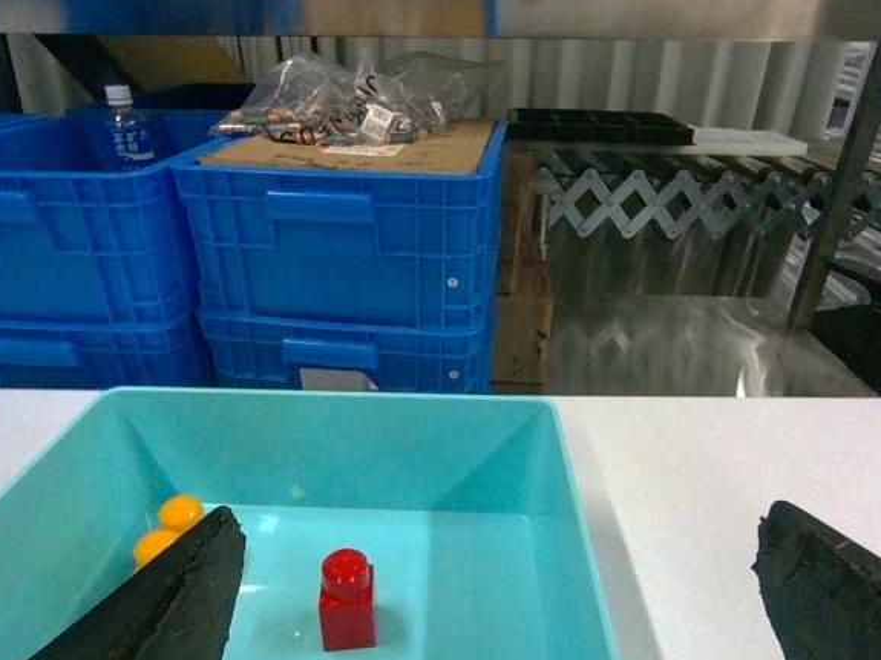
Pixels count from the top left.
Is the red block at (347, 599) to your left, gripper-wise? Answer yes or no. Yes.
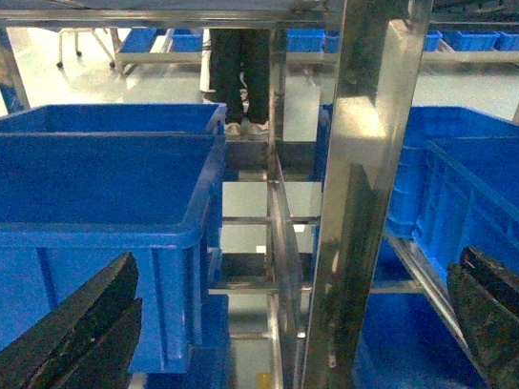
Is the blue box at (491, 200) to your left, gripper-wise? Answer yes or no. No.
